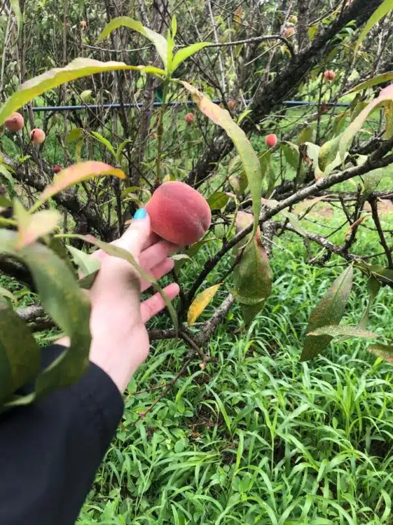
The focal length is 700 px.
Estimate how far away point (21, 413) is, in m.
0.465
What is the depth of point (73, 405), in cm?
49.0
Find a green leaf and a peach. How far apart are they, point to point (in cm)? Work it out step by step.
Green leaf: at (238, 144), depth ≈ 53.1 cm
Peach: at (179, 213), depth ≈ 69.1 cm
Gap across the image ≈ 6.4 cm
Depth gap = 69.1 − 53.1 = 16.0 cm
Total distance = √(gap across the image² + depth gap²) = √(6.4² + 16.0²) = 17.2 cm
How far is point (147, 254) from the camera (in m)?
0.703
